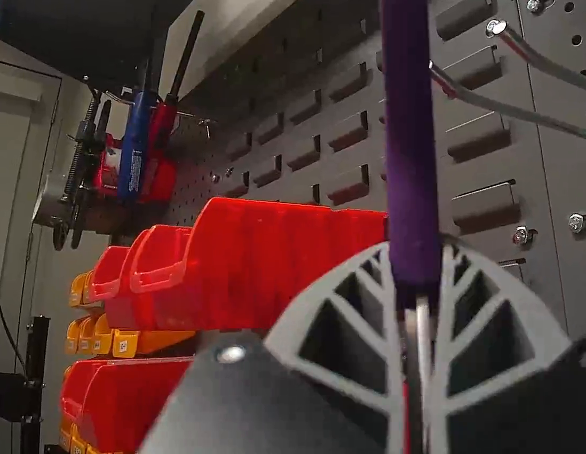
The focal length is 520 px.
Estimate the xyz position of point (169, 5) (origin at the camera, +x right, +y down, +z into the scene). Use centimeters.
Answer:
(-23.5, -38.8, 92.5)

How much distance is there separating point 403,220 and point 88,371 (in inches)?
20.44

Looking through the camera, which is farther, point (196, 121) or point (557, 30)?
point (196, 121)

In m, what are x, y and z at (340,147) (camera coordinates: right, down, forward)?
(0.040, -0.070, 0.485)

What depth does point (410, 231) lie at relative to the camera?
111mm

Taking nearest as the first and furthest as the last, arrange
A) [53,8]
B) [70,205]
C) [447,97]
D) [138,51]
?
[447,97] → [70,205] → [53,8] → [138,51]

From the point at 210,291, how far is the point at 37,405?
25.64 inches

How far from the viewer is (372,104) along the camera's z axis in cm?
44.7

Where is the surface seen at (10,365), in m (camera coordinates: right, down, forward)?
(-1.189, 0.595, 2.353)

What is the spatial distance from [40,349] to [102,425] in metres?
0.448

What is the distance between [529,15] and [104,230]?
873mm

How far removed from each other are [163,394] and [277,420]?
455 mm

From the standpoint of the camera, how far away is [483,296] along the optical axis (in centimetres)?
10.3

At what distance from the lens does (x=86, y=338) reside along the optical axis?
0.839 metres

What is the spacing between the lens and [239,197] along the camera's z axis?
649 mm

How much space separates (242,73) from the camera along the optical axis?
696 millimetres

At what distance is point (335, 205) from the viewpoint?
0.479 meters

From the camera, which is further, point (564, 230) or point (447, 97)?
point (447, 97)

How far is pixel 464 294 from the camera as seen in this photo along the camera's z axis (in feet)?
0.329

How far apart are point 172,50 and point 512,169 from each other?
3.561 ft

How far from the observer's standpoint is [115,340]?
2.293 feet

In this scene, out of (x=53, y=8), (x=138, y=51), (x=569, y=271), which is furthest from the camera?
(x=138, y=51)

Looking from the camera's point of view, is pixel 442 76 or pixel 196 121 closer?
pixel 442 76
